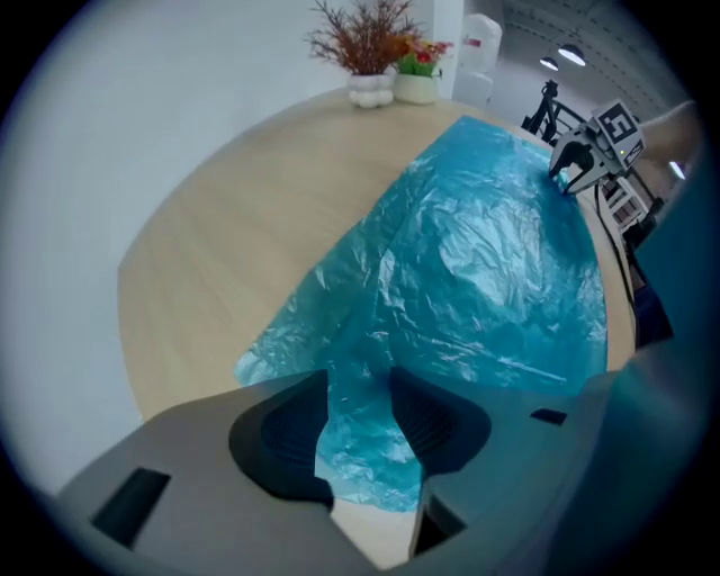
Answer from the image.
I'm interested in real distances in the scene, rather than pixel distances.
Question: Based on this photo, what's the distance between the spot at (414,419) and the spot at (347,204)?
Answer: 7.5 inches

Question: Next, the distance between the spot at (236,340) and the spot at (232,191).
Answer: 9.2 inches

Question: Depth-wise, the spot at (414,419) or the spot at (294,254): which comes first?
Answer: the spot at (414,419)

Question: How far from the camera would you say the spot at (318,195) is?
Answer: 7.2 inches

Question: Which has the lower depth value, the spot at (347,204) or the spot at (236,340)?
Answer: the spot at (236,340)

Question: How distant is the spot at (318,195) from the spot at (437,234)?
Answer: 5.4 inches

Question: As seen in the photo, which lies farther from the camera: the spot at (437,234) or the spot at (232,191)?
Answer: the spot at (232,191)

